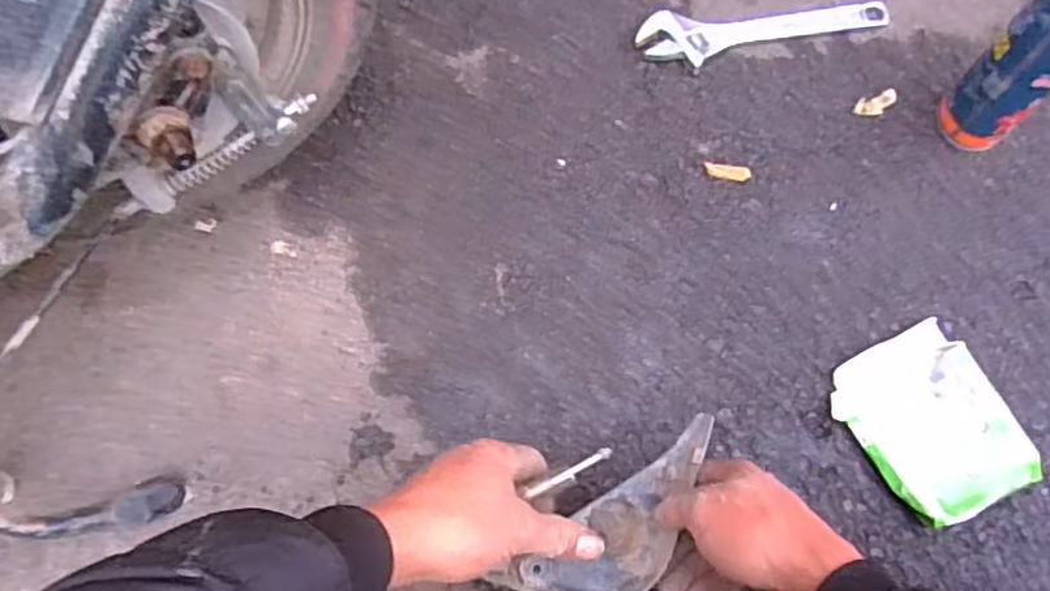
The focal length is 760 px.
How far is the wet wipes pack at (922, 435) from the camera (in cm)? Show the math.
Edge pixels: (874, 344), (989, 508)
Real size parallel to the image plane ~ 16.5 cm
Size in the image = sqrt((989 - 874)**2 + (508 - 344)**2) = 200 px
Distance from the camera = focal length * real size / size in the image = 760 * 16.5 / 200 = 62.7 cm
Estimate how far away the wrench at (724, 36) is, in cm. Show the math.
Edge pixels: (634, 37), (886, 26)
Real size parallel to the image plane ~ 23.8 cm
Size in the image = sqrt((886 - 634)**2 + (37 - 26)**2) = 252 px
Distance from the camera = focal length * real size / size in the image = 760 * 23.8 / 252 = 71.8 cm
